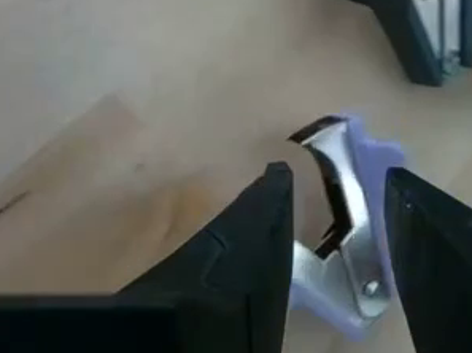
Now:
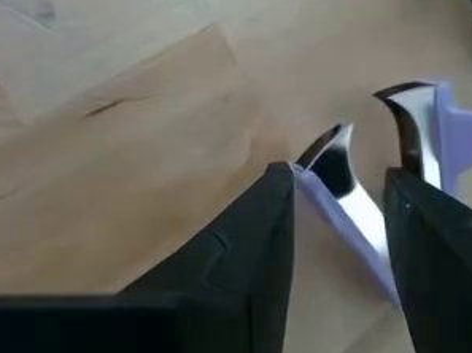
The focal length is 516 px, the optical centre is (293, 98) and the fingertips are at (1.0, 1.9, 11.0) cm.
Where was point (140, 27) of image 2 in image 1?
[33, 111]
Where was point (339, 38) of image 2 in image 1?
[248, 77]
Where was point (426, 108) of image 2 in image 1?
[343, 145]
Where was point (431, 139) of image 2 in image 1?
[352, 172]
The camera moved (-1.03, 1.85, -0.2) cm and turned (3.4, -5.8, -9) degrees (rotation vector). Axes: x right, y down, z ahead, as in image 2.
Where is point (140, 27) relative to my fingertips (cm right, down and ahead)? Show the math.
Match in image 1: (33, 111)
Lens distortion: small
Without the rotation = (33, 111) rotated by (-3.4, 5.8, 9) degrees = (94, 105)
Parallax in y = 105 - 27 = 78 px
Pixels from centre = 105 - 98 = 7 px
Depth = (focal length * move down - pixels from centre * move ahead) / parallax = (516 * 1.85 - 7 * (-0.2)) / 78 = (954.6 - (-1.4)) / 78 = 956 / 78 = 12.3 cm
Right of the camera = (x - centre x) * depth / focal length = (140 - 293) * 12.3 / 516 = -3.6 cm
Down from the camera = (y - centre y) * depth / focal length = (27 - 98) * 12.3 / 516 = -1.7 cm
From the fingertips = (right, down, depth) - fingertips = (-3.6, -1.7, 12.3) - (1.0, 1.9, 11.0) = (-4.6, -3.6, 1.3) cm
If I closed now, would that point be between the fingertips? no
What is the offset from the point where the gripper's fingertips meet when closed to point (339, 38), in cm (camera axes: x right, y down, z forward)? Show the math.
Match in image 1: (248, 77)
Lens distortion: small
Without the rotation = (248, 77) rotated by (-3.4, 5.8, 9) degrees = (302, 105)
Parallax in y = 105 - 38 = 67 px
Pixels from centre = 105 - 98 = 7 px
Depth = (focal length * move down - pixels from centre * move ahead) / parallax = (516 * 1.85 - 7 * (-0.2)) / 67 = (954.6 - (-1.4)) / 67 = 956 / 67 = 14.3 cm
Right of the camera = (x - centre x) * depth / focal length = (339 - 293) * 14.3 / 516 = 1.3 cm
Down from the camera = (y - centre y) * depth / focal length = (38 - 98) * 14.3 / 516 = -1.7 cm
From the fingertips = (right, down, depth) - fingertips = (1.3, -1.7, 14.3) - (1.0, 1.9, 11.0) = (0.3, -3.6, 3.3) cm
If I closed now, would that point be between the fingertips? no
